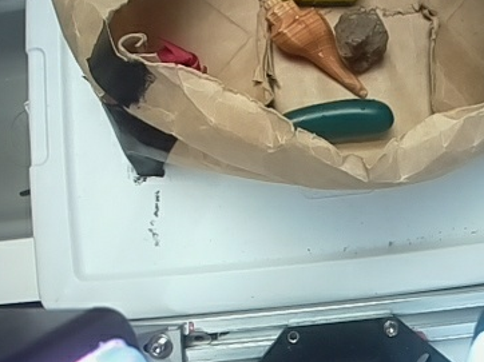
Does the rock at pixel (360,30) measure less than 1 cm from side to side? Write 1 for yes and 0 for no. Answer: 0
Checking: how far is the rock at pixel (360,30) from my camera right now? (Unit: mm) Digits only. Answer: 265
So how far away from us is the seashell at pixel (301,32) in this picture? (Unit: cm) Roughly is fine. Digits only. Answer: 27
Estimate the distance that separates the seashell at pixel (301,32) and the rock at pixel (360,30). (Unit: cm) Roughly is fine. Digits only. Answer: 4
